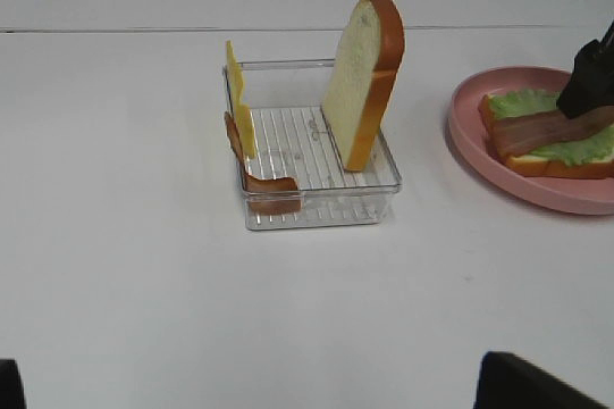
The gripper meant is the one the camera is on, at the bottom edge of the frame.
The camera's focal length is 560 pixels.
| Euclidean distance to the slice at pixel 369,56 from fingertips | 0.409 meters |
